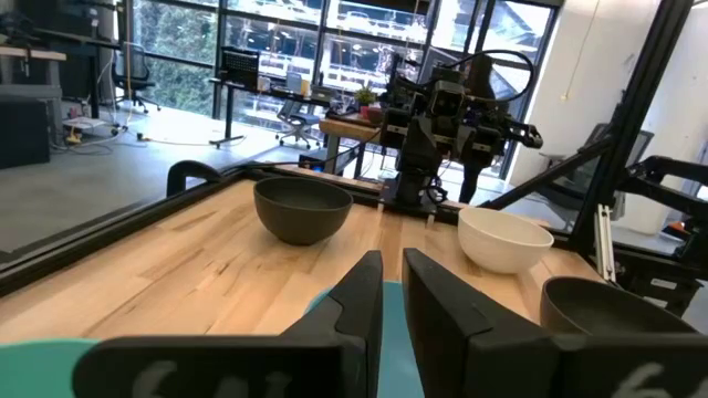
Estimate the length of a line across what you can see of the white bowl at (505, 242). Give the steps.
True size ≈ 12.8 cm
Edges: (458, 231), (544, 253)
Apparent size = √((544 - 458)² + (253 - 231)²) = 89 px
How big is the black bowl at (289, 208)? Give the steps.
True size ≈ 12.9 cm
Edges: (257, 209), (347, 214)
Apparent size = √((347 - 257)² + (214 - 209)²) = 90 px
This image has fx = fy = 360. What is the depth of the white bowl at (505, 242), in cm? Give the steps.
Distance from the camera = focal length × true size / apparent size = 360 × 12.8 / 89 = 51.8 cm
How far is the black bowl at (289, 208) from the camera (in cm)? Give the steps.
Distance from the camera = focal length × true size / apparent size = 360 × 12.9 / 90 = 51.6 cm
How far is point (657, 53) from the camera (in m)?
0.609
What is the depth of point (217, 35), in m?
4.582
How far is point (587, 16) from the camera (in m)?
3.716
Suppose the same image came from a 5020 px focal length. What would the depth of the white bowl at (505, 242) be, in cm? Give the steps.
Distance from the camera = focal length × true size / apparent size = 5020 × 12.8 / 89 = 722.0 cm
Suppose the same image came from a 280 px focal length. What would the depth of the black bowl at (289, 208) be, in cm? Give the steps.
Distance from the camera = focal length × true size / apparent size = 280 × 12.9 / 90 = 40.1 cm
